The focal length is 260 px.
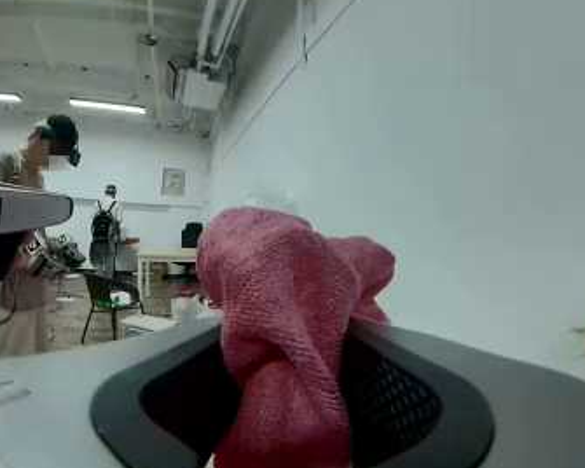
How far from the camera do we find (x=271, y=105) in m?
1.761

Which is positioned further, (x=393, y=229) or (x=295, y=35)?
(x=295, y=35)

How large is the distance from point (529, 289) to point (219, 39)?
2.485 metres

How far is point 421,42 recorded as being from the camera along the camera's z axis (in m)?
0.589

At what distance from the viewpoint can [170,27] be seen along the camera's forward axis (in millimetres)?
2225

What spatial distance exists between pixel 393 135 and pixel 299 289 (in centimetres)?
77.7

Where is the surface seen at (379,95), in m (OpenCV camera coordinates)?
(0.295, -0.457, 0.773)

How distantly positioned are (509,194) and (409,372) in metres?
0.564

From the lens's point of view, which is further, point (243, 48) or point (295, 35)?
point (243, 48)

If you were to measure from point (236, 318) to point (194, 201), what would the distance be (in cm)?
505.3

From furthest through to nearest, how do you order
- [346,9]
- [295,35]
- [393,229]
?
[295,35] → [346,9] → [393,229]

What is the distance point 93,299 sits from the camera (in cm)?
193.7

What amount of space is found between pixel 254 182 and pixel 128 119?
3727 millimetres

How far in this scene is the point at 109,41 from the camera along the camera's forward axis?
2.369 metres

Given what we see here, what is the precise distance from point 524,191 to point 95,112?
5574mm

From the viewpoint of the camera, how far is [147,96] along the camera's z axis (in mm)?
3582

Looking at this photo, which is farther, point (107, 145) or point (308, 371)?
point (107, 145)

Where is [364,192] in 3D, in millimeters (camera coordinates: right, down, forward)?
(245, -137, 870)

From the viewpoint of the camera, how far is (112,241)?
3852mm

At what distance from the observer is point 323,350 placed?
9.1cm

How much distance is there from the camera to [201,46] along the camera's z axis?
1928 mm

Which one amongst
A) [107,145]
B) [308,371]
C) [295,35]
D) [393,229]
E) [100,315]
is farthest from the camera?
[107,145]

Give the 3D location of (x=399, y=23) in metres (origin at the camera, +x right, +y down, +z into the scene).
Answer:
(0.352, -0.673, 0.652)
